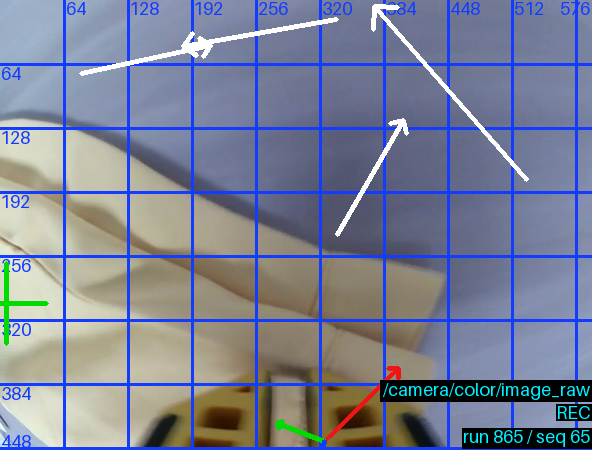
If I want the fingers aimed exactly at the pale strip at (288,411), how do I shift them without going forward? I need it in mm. left by 4, down by 15
